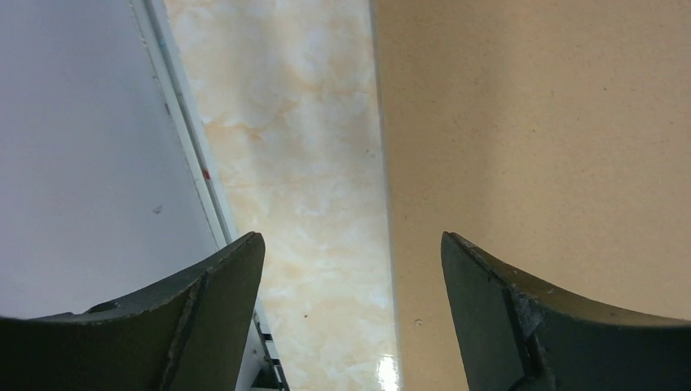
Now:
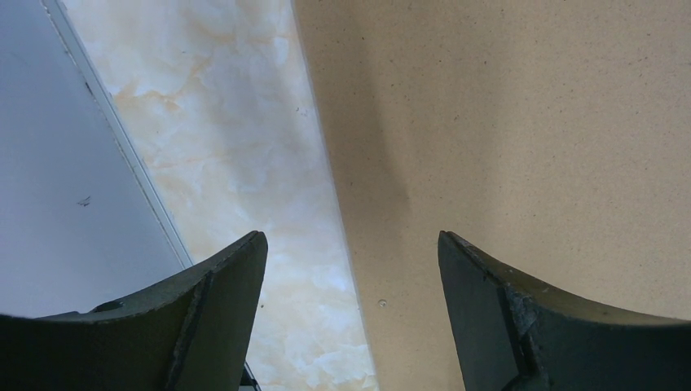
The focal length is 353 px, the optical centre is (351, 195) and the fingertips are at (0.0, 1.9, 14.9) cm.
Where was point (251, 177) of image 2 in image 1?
[315, 204]
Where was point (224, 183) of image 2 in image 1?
[290, 206]
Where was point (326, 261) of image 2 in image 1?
[371, 281]
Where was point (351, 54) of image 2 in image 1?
[421, 113]
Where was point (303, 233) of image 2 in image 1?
[354, 255]
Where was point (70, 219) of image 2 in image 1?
[142, 225]
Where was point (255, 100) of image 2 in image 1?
[331, 140]
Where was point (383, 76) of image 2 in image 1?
[446, 133]
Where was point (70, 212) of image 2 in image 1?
[143, 218]
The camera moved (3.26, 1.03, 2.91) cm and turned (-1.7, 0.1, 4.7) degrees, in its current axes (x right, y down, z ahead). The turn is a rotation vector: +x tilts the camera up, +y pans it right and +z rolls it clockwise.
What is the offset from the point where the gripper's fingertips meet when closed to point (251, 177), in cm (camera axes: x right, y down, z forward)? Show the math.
In image 1: (315, 204)
Lens distortion: small
With the camera's turn undone = (315, 204) rotated by (1.7, -0.1, -4.7) degrees = (315, 196)
Shift in x = 315 - 251 = 64 px
Pixels from centre = 315 - 351 = -36 px
Depth = (focal length · move right - pixels from centre · move ahead) / shift = (353 · 3.26 - (-36) · 2.91) / 64 = (1150.78 - (-104.76)) / 64 = 1255.54 / 64 = 19.6 cm
Right of the camera = (x - centre x) · depth / focal length = (251 - 351) · 19.6 / 353 = -5.6 cm
Down from the camera = (y - centre y) · depth / focal length = (177 - 195) · 19.6 / 353 = -1.0 cm
Offset = (right, down, depth) - fingertips = (-5.6, -1.0, 19.6) - (0.0, 1.9, 14.9) = (-5.6, -2.9, 4.7) cm
Is that point where the fingertips would close? no
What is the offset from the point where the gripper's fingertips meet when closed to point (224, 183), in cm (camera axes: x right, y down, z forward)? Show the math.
In image 1: (290, 206)
Lens distortion: small
With the camera's turn undone = (290, 206) rotated by (1.7, -0.1, -4.7) degrees = (290, 201)
Shift in x = 290 - 224 = 66 px
Pixels from centre = 290 - 351 = -61 px
Depth = (focal length · move right - pixels from centre · move ahead) / shift = (353 · 3.26 - (-61) · 2.91) / 66 = (1150.78 - (-177.51)) / 66 = 1328.29 / 66 = 20.1 cm
Right of the camera = (x - centre x) · depth / focal length = (224 - 351) · 20.1 / 353 = -7.2 cm
Down from the camera = (y - centre y) · depth / focal length = (183 - 195) · 20.1 / 353 = -0.7 cm
Offset = (right, down, depth) - fingertips = (-7.2, -0.7, 20.1) - (0.0, 1.9, 14.9) = (-7.2, -2.6, 5.2) cm
Is that point where the fingertips would close? no
